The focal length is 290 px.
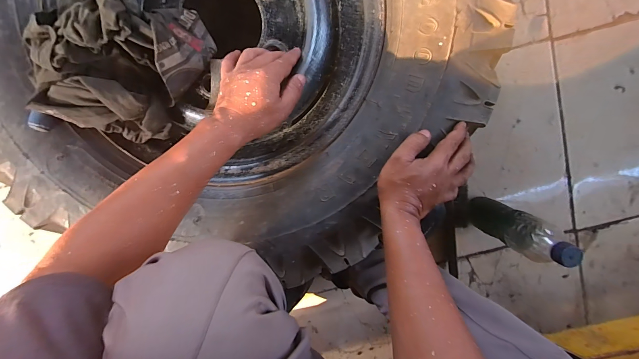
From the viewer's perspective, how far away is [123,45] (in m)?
0.344

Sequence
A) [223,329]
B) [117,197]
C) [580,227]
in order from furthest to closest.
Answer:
1. [580,227]
2. [117,197]
3. [223,329]

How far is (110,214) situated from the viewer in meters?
0.259

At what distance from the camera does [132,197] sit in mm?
272

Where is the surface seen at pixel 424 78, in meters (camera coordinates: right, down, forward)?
(0.134, -0.129, 0.371)

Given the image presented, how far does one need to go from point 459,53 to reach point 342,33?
0.169 metres

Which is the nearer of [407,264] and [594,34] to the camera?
[407,264]

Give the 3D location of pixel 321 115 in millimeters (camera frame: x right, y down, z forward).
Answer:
(3, -98, 446)

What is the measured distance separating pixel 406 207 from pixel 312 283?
0.372m

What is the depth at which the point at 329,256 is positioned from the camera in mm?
419

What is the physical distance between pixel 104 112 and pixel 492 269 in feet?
2.514

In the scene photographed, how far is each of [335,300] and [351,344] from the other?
0.396ft

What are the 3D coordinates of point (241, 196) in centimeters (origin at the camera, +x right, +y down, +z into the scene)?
(-11.1, 2.4, 41.4)

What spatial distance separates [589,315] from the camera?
2.150 ft

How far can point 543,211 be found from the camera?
0.631 meters

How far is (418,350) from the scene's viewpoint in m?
0.275

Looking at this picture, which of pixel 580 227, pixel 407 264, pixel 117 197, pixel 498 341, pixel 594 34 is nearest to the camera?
pixel 117 197

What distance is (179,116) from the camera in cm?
40.9

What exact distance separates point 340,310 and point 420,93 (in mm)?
504

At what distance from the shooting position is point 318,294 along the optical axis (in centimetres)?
65.2

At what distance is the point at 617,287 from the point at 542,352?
1.867ft

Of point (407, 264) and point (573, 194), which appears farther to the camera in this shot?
point (573, 194)
